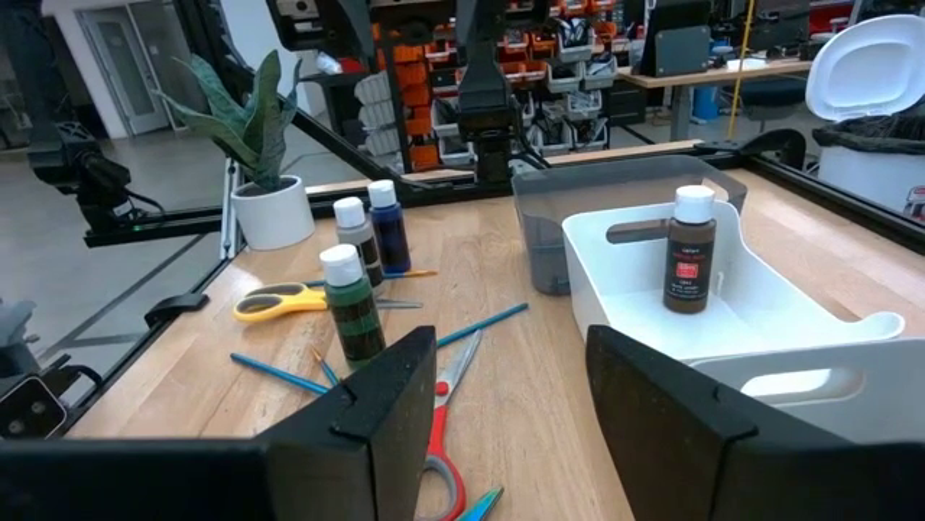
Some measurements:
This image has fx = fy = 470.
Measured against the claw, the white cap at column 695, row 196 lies right.
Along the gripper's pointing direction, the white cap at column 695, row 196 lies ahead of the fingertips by 24.2 centimetres.
